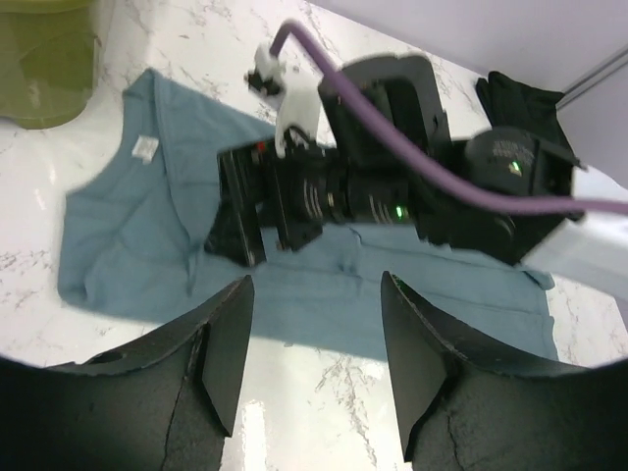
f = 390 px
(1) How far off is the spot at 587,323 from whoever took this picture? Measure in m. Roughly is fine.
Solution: Roughly 0.66 meters.
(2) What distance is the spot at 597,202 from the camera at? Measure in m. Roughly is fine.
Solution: That's 0.22 meters.
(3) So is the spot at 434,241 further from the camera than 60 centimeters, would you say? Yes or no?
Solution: No.
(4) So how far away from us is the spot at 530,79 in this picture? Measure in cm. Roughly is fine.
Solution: Estimated at 88 centimeters.
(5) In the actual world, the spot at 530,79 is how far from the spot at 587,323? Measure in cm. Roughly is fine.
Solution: Around 56 centimeters, point to point.
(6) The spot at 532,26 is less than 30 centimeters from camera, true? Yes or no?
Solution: No.
